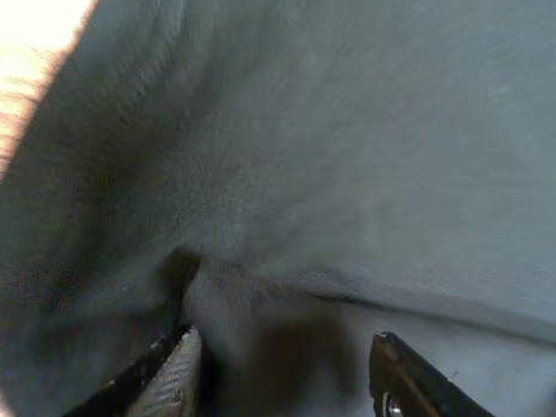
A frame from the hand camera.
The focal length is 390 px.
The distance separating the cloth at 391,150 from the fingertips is 7.5cm.
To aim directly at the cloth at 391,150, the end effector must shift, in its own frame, up.
